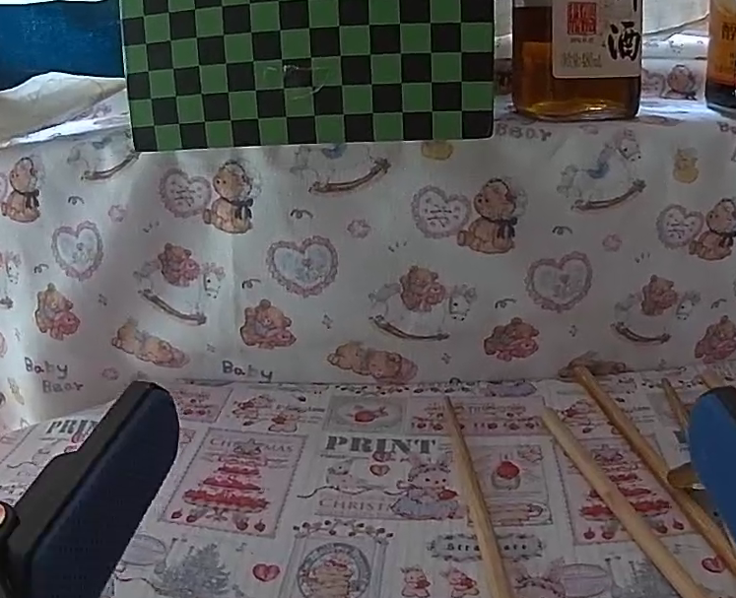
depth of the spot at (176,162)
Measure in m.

0.298 m

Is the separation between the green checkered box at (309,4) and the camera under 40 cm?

Yes

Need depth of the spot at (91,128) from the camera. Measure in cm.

33.8 cm

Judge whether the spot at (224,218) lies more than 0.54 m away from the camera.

No

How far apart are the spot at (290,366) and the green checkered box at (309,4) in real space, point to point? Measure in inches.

7.6 in

